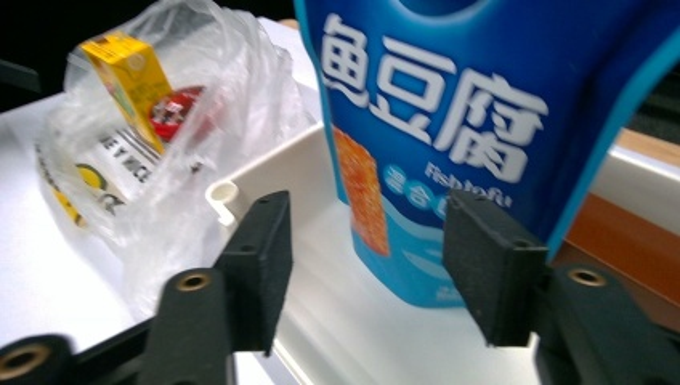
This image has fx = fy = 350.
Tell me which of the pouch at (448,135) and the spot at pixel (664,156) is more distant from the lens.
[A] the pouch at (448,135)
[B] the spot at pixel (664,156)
B
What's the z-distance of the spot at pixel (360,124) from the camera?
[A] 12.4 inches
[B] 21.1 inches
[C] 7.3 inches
C
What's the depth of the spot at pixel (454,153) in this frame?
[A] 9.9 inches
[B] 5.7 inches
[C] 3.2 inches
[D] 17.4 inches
B
